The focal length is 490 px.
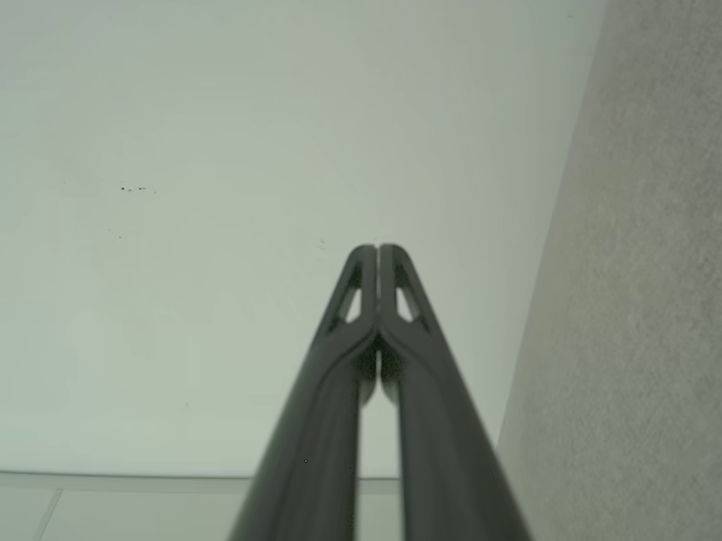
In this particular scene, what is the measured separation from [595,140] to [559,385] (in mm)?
197

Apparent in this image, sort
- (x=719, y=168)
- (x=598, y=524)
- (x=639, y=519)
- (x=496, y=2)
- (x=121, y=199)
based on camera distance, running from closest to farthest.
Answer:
(x=719, y=168)
(x=639, y=519)
(x=598, y=524)
(x=496, y=2)
(x=121, y=199)

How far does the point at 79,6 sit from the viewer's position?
0.50m

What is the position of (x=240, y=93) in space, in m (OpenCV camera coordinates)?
(-0.145, -0.214, 0.555)

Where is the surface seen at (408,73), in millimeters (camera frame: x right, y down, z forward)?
(54, -231, 536)

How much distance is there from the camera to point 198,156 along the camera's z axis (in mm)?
590

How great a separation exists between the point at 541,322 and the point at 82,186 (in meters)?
0.57

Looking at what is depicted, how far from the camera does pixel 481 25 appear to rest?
0.50 metres

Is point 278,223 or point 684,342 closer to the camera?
point 684,342

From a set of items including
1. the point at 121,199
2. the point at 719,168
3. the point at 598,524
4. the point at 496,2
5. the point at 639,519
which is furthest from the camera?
the point at 121,199

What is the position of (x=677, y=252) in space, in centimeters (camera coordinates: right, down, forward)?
(15.2, -0.9, 22.4)

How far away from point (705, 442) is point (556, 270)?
0.21 meters

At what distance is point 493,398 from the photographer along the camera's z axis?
878 millimetres

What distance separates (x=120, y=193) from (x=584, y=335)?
56.4 centimetres

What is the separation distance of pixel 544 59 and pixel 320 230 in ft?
1.14

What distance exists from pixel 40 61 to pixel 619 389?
0.66 m

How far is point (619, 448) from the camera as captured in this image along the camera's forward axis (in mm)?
286

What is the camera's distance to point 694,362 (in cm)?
21.2

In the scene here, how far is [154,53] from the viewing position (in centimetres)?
53.1

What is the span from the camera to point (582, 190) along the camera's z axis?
0.35 meters

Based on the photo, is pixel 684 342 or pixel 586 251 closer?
pixel 684 342

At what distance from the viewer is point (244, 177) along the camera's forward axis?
0.60 m

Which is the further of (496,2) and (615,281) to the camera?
(496,2)
